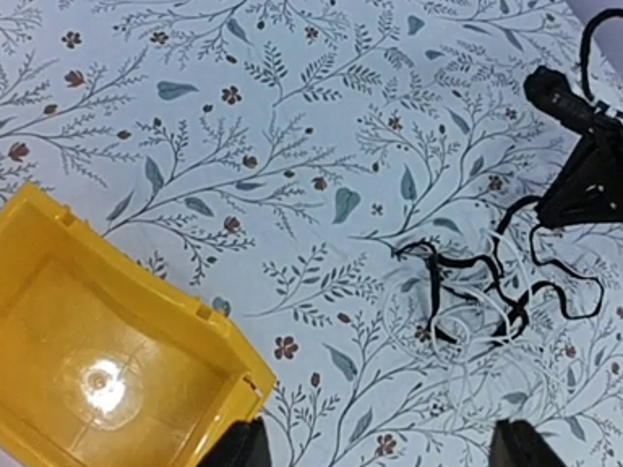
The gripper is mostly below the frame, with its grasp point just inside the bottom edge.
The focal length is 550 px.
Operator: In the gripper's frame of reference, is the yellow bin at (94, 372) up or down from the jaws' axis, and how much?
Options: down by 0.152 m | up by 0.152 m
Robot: down by 0.152 m
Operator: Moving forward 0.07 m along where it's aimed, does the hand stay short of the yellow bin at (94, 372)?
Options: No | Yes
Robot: Yes
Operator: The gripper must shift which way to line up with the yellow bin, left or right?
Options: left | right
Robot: left
